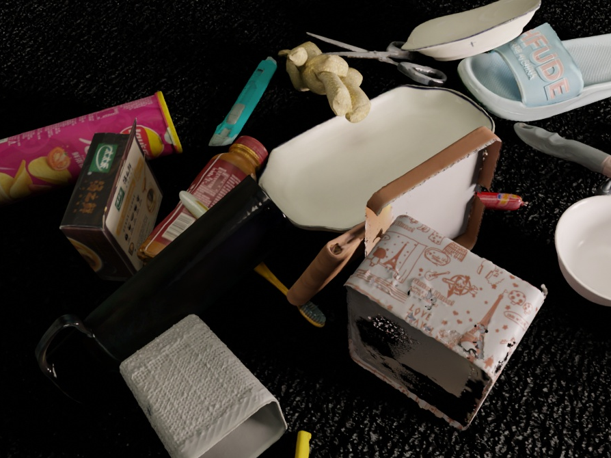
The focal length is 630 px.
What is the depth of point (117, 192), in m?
0.588
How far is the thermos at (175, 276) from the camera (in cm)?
55.4
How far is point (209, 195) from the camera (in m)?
0.626
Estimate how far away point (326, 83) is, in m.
0.692
